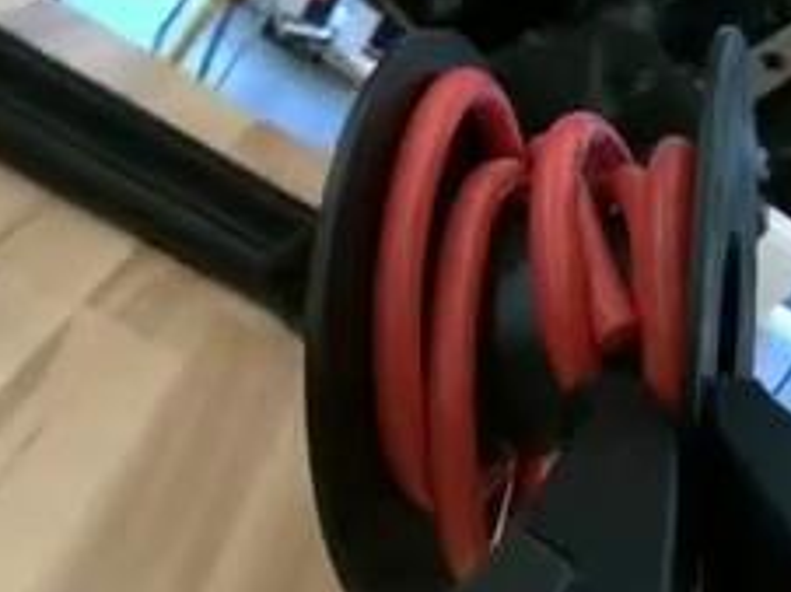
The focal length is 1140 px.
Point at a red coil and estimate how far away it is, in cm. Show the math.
Location: (572, 176)
Opposite edges: (377, 320), (685, 332)
Span in pixels = √((685 - 377)² + (332 - 320)²) = 308 px
Actual span ≈ 2.9 cm
Distance = focal length × actual span / span in pixels = 1140 × 2.9 / 308 = 10.7 cm
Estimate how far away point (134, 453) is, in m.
0.372
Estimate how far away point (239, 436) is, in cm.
40.9
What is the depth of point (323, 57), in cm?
304.1
